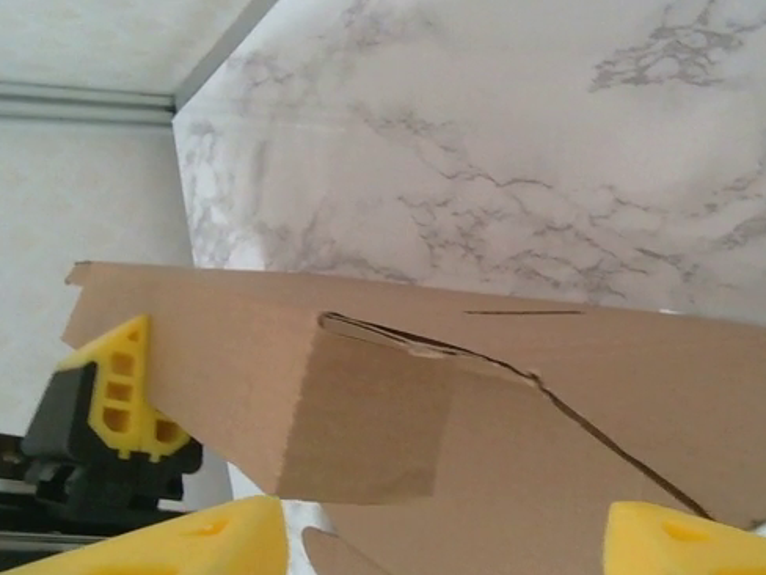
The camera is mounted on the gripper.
Straight-line range from the fingertips to the paper box located at (423, 475): 84 millimetres.
